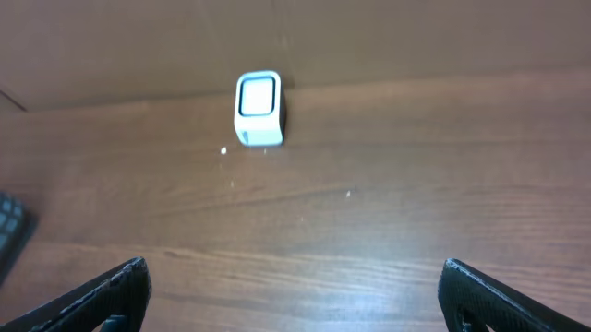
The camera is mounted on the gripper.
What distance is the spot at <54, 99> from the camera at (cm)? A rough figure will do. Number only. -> 84
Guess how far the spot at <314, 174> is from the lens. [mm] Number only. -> 540
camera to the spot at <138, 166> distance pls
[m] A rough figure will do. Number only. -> 0.65
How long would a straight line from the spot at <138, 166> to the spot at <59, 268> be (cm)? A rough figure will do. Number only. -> 24
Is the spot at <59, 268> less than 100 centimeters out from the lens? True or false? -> true
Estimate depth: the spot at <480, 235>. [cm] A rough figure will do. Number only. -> 43
